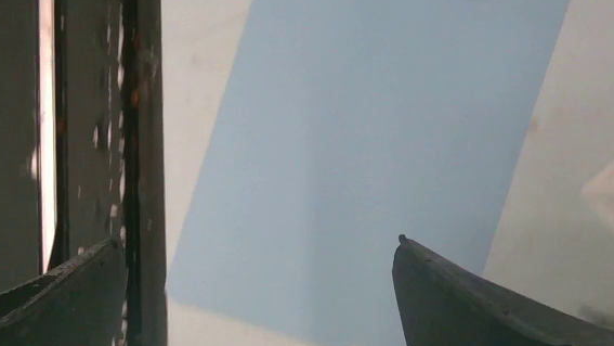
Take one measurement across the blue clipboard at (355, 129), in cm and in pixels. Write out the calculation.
Actual size ≈ 21.6 cm
Edges: (226, 90), (510, 177)
Apparent size = √((510 - 226)² + (177 - 90)²) = 297 px
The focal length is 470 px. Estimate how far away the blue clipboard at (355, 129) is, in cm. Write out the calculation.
Depth = focal length × actual size / apparent size = 470 × 21.6 / 297 = 34.2 cm
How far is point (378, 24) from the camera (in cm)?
33.4
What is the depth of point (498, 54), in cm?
33.6
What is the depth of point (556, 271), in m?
0.341
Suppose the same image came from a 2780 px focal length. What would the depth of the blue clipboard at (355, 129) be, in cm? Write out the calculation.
Depth = focal length × actual size / apparent size = 2780 × 21.6 / 297 = 202.2 cm
